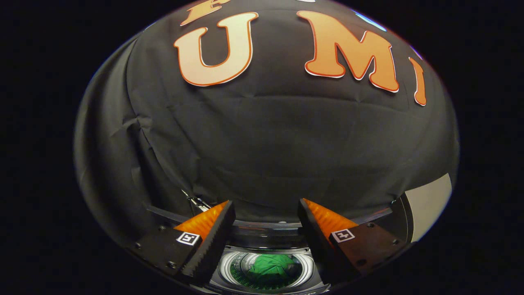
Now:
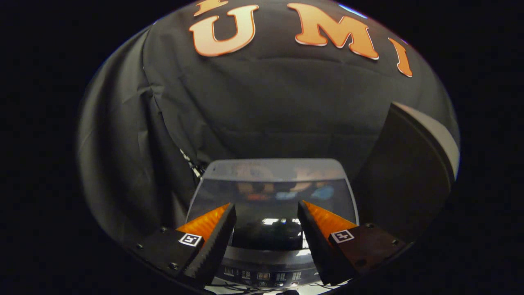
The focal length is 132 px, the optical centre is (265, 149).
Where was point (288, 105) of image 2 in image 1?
[289, 151]
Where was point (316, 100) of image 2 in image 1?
[320, 146]
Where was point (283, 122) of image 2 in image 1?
[282, 167]
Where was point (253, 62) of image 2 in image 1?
[249, 99]
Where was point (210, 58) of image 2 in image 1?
[199, 88]
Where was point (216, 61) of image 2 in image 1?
[206, 94]
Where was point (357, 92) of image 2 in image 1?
[367, 134]
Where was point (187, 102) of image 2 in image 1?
[178, 137]
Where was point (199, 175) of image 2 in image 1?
[197, 204]
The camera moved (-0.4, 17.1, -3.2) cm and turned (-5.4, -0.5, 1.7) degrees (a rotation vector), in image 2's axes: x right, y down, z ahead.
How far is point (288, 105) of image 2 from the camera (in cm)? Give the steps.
Match in image 1: (289, 151)
Lens distortion: too large to triangulate
Depth ≈ 51.8 cm
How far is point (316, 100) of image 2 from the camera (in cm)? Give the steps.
Match in image 1: (320, 146)
Lens distortion: too large to triangulate
Depth ≈ 48.3 cm
